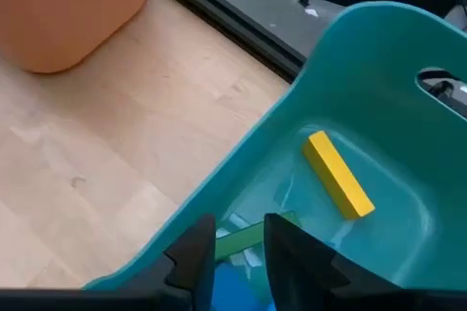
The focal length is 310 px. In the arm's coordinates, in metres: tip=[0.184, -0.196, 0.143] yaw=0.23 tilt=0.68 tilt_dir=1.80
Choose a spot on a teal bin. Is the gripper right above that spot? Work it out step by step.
Teal bin: pixel (399, 171)
Spot straight below the gripper: (224, 250)
Offset right in the picture: about 0.154 m
Offset up in the picture: about 0.069 m
Picture right, in the arm's axes = (cos(yaw), sin(yaw)) = (cos(0.23), sin(0.23)) = (0.974, 0.228)
Picture up, in the arm's axes = (-sin(yaw), cos(yaw)) = (-0.228, 0.974)
Move = offset right * picture right + offset up * picture up = 0.154 * (0.974, 0.228) + 0.069 * (-0.228, 0.974) = (0.134, 0.102) m
Target = tip + move = (0.184, -0.196) + (0.134, 0.102) = (0.318, -0.094) m
Distance to move = sqrt(0.134^2 + 0.102^2) = 0.168 m
Lined up (within 0.02 m)? 0.168 >= 0.02, so no
